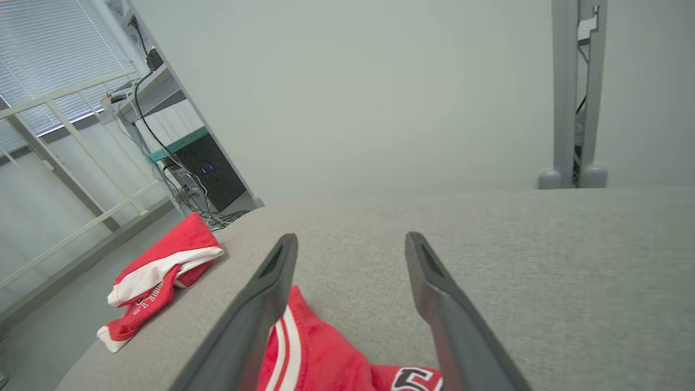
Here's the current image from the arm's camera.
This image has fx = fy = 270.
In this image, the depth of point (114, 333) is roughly 14 in.
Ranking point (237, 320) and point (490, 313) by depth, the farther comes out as point (490, 313).
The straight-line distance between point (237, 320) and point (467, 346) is 2 in.
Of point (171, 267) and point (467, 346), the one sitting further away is point (171, 267).
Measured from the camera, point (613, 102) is 15 in away.
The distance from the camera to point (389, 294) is 10 in.
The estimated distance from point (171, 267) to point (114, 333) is 4 in.
